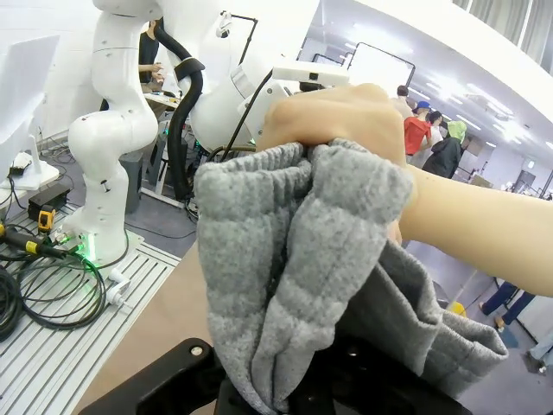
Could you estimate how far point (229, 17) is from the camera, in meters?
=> Roughly 2.162 m
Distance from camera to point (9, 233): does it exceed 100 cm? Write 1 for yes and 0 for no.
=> 0
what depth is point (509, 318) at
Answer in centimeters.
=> Roughly 248.6 cm
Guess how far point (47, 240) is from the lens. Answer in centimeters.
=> Roughly 61.0 cm
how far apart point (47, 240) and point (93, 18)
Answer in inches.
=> Roughly 115.1 in
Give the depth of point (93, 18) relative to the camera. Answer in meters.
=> Roughly 2.295 m
